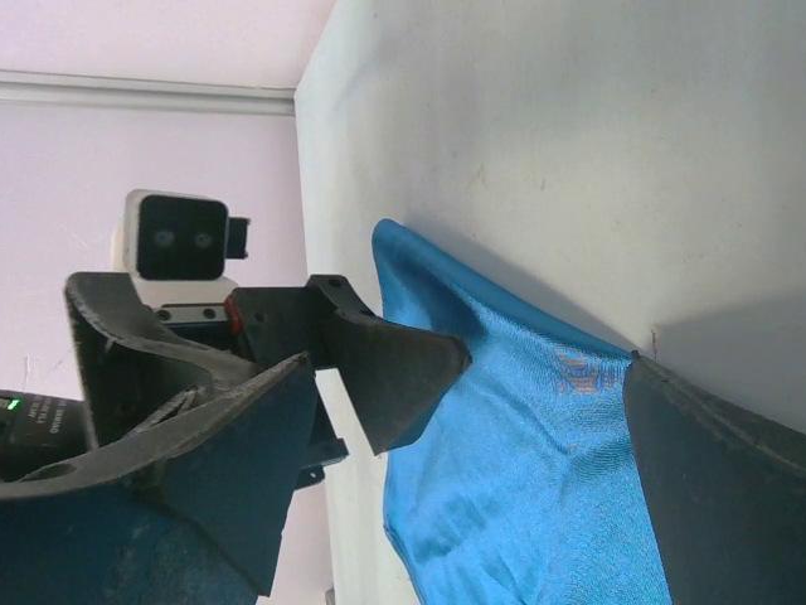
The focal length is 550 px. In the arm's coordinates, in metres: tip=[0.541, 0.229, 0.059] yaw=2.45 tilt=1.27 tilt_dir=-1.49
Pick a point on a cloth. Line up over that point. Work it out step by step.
Cloth: at (519, 523)
Going straight down, the gripper lands at: (589, 351)
Gap right in the image ≈ -0.051 m
Gap up in the image ≈ -0.085 m
Image right, in the arm's axes = (cos(yaw), sin(yaw)) = (cos(2.45), sin(2.45)) = (-0.770, 0.638)
Image up, in the arm's axes = (-sin(yaw), cos(yaw)) = (-0.638, -0.770)
Move = gap right × image right + gap up × image up = -0.051 × (-0.770, 0.638) + (-0.085) × (-0.638, -0.770) = (0.093, 0.033) m
New position = tip + move = (0.541, 0.229) + (0.093, 0.033) = (0.634, 0.262) m
Length of the move = √(0.093² + 0.033²) = 0.099 m
Already lined up (within 0.02 m)? 0.099 ≥ 0.02, so no
